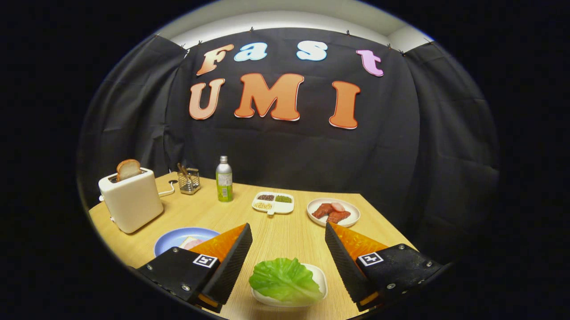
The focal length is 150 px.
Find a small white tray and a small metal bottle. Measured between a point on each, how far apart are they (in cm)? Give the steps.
Small white tray: pixel (282, 208), depth ≈ 49.8 cm
Small metal bottle: pixel (224, 169), depth ≈ 48.6 cm
Offset across the image ≈ 25.9 cm
Depth offset = 49.8 − 48.6 = 1.2 cm
Straight-line distance = √(offset across the image² + depth offset²) = √(25.9² + 1.2²) = 25.9 cm
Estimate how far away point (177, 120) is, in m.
0.815
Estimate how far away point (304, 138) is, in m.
0.731
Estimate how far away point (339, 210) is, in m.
0.475
